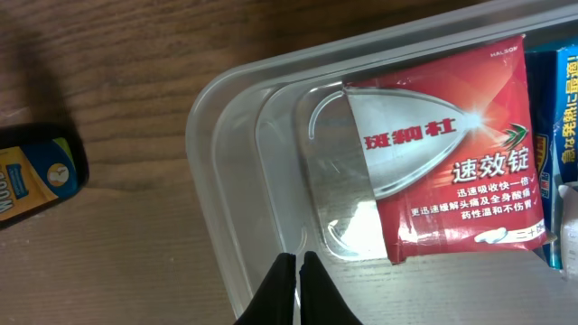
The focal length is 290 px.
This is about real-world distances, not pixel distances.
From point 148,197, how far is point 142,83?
0.075m

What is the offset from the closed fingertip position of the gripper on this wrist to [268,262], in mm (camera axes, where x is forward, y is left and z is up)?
(106, 14, -34)

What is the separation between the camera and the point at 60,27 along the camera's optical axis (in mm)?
173

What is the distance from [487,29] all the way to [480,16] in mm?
12

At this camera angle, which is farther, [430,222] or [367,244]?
[367,244]

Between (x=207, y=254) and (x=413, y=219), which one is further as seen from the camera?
(x=207, y=254)

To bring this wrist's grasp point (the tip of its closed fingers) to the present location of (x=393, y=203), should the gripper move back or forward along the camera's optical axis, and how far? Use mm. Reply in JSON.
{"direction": "forward", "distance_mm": 40}

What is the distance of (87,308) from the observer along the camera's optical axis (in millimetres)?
238

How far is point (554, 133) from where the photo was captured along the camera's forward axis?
119 mm

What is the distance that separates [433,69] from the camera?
0.122 m

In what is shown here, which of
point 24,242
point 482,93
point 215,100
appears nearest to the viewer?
point 482,93

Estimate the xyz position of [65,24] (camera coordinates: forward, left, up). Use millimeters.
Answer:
(172, 134, 82)

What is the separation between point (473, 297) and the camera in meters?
0.182

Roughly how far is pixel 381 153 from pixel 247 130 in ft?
0.274

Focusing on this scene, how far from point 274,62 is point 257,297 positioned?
12.8 centimetres

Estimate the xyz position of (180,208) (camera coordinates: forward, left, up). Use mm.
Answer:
(196, 74, -30)

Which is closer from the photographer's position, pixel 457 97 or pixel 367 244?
pixel 457 97

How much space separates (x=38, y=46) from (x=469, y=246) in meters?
0.264

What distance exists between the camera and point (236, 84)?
0.557 ft

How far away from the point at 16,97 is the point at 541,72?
0.964 feet

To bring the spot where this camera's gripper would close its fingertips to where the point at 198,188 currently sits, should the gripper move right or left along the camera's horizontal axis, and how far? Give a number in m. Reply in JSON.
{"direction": "left", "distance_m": 0.060}

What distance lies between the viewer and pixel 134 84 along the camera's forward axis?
176 millimetres

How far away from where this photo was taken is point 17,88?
0.620 feet

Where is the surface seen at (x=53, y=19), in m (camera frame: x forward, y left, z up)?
(0.172, 0.141, 0.085)

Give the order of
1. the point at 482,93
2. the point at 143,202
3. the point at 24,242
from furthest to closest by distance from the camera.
the point at 24,242 → the point at 143,202 → the point at 482,93

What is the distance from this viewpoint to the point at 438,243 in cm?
13.4

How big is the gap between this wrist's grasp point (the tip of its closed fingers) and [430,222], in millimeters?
75
